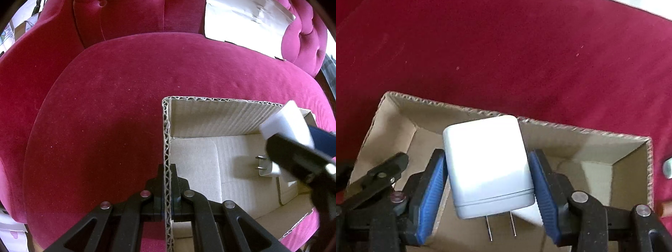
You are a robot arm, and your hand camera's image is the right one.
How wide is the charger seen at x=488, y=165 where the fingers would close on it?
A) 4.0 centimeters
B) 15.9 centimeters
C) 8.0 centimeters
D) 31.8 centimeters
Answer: A
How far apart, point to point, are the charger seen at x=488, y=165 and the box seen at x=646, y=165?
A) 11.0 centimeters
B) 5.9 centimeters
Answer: A
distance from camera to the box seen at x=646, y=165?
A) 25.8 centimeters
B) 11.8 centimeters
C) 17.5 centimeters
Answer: B
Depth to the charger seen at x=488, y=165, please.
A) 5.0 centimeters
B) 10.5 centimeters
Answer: B
